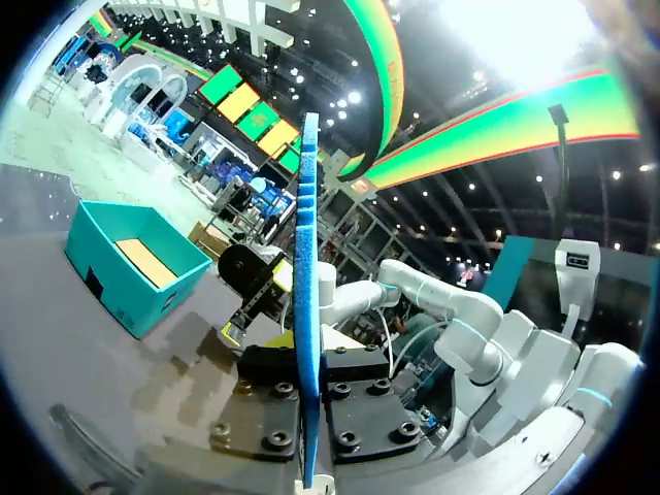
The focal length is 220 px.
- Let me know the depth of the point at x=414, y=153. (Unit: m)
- Around 4.68 meters.
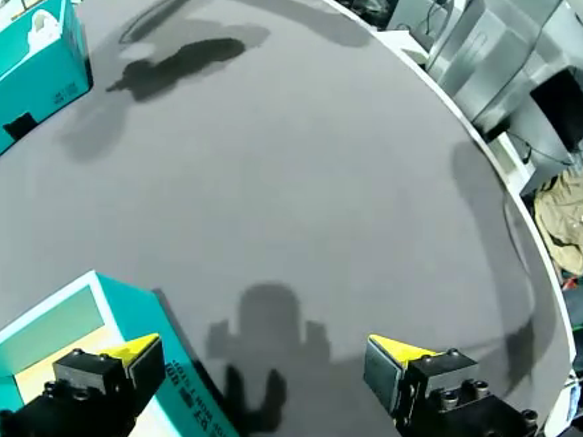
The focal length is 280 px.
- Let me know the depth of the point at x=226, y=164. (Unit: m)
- Around 0.36 meters.
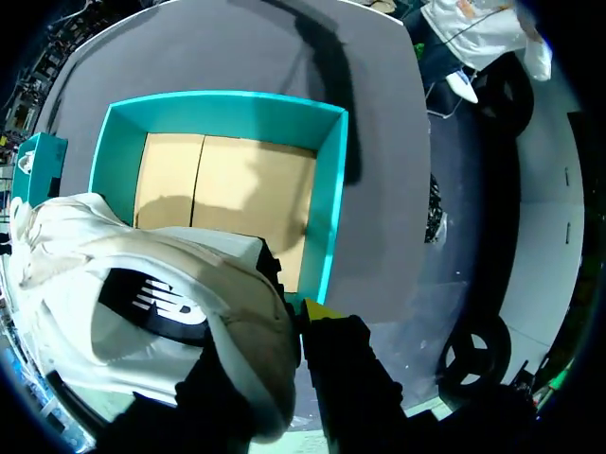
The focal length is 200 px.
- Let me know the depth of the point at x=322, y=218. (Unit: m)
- Around 0.27 meters.
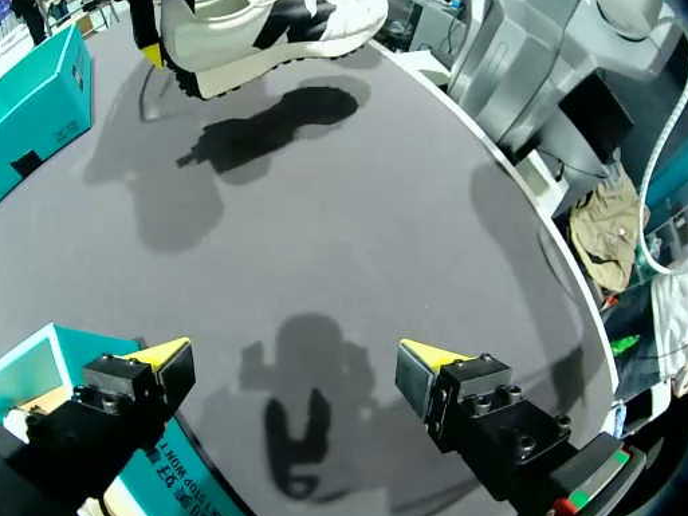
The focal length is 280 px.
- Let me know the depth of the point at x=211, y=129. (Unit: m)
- Around 0.35 meters.
